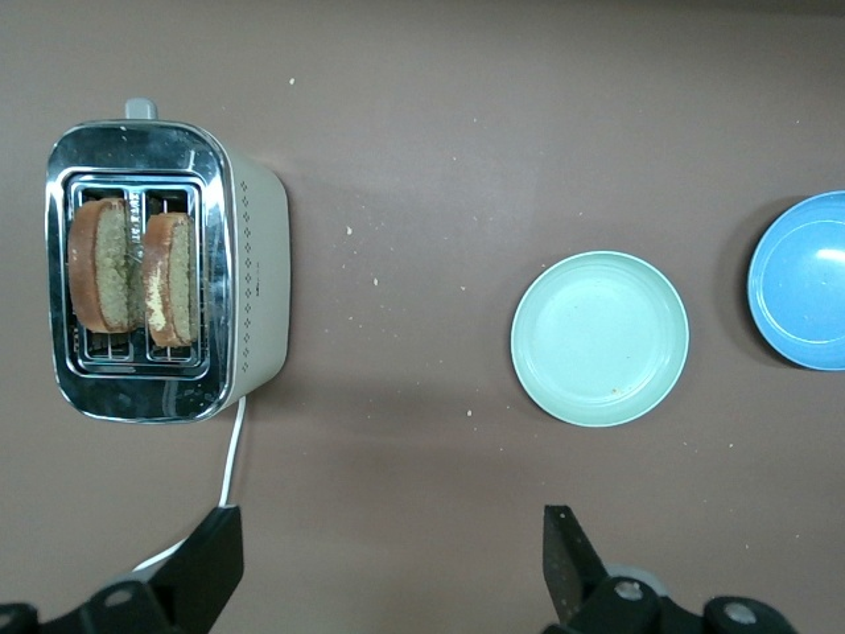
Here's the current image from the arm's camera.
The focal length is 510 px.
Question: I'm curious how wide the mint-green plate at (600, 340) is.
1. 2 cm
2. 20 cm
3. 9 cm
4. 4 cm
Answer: 2.

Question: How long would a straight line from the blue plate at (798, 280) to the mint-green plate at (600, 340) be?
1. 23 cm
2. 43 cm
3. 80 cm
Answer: 1.

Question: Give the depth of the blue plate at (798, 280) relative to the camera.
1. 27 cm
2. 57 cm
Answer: 2.

